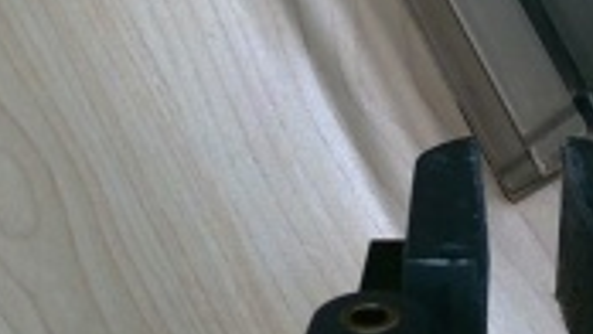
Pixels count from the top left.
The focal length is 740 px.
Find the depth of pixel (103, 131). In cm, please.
Roughly 20.9 centimetres
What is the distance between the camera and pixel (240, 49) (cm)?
Roughly 21.2 centimetres
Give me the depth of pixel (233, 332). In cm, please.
Roughly 19.8 centimetres
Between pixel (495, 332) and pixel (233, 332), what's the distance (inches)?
Roughly 2.7 inches
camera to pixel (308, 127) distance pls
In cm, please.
Roughly 20.8 centimetres
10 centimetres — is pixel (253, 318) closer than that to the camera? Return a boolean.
False
